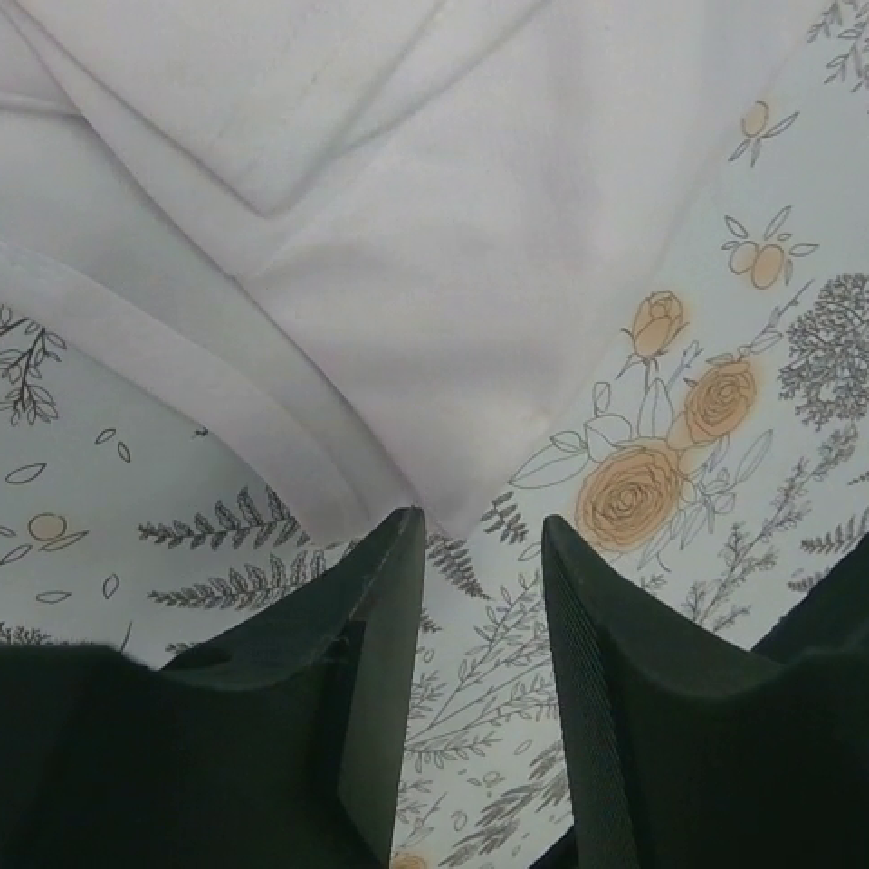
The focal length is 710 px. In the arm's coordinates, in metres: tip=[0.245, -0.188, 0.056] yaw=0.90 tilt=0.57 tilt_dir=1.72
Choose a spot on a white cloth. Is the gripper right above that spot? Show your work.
White cloth: at (444, 185)
Where the gripper would land: (429, 462)
Gap right in the image ≈ 0.005 m
Gap up in the image ≈ 0.064 m
Image right, in the arm's axes = (cos(yaw), sin(yaw)) = (cos(0.90), sin(0.90)) = (0.622, 0.783)
Image up, in the arm's axes = (-sin(yaw), cos(yaw)) = (-0.783, 0.622)
Move = gap right × image right + gap up × image up = 0.005 × (0.622, 0.783) + 0.064 × (-0.783, 0.622) = (-0.047, 0.044) m
New position = tip + move = (0.245, -0.188) + (-0.047, 0.044) = (0.198, -0.144) m
Distance to move = √((-0.047)² + 0.044²) = 0.064 m
Lined up (within 0.02 m)? 0.064 ≥ 0.02, so no
